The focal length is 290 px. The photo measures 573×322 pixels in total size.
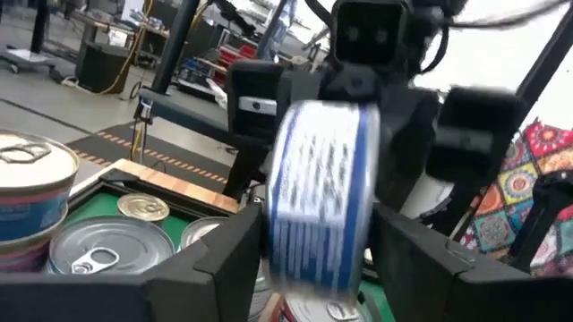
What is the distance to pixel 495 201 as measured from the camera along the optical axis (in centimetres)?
268.6

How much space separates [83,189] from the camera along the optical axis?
539 mm

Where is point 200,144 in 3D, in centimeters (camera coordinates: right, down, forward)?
(-108.4, -23.9, 356.6)

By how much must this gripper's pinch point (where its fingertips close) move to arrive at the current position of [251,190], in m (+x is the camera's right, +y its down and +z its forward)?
(-0.117, 0.058, 0.712)

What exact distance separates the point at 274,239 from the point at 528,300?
6.5cm

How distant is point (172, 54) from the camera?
902 millimetres

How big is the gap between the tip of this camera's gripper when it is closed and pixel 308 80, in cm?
11.2

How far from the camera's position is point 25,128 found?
228.8cm

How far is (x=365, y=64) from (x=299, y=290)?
0.157m

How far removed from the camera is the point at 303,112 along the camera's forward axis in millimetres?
107

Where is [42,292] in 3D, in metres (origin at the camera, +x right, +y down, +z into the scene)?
(-0.030, 0.016, 0.035)

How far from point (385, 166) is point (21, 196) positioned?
22.1cm

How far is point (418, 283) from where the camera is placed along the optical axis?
2.79 inches

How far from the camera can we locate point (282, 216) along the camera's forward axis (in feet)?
0.302

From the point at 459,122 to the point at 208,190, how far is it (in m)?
0.683

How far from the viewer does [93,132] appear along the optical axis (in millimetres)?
2710

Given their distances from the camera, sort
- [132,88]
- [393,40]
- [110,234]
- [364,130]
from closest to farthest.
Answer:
[364,130] → [393,40] → [110,234] → [132,88]

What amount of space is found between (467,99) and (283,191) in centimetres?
13.6

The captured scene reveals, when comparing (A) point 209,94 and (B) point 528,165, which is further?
(B) point 528,165

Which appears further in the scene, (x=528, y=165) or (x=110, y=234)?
(x=528, y=165)

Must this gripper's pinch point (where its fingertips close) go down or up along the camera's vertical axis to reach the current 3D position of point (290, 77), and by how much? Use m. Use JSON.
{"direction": "up", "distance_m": 0.074}

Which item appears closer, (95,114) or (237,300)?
(237,300)

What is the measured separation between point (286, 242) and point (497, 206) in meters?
3.233

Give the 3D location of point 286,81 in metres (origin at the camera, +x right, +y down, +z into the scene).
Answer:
(-0.001, -0.052, 0.184)

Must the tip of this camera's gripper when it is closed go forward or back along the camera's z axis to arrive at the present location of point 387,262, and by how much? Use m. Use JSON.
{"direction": "back", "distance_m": 0.022}

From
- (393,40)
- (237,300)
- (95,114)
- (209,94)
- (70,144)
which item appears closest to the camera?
(237,300)

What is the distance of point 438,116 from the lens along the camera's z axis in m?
0.179
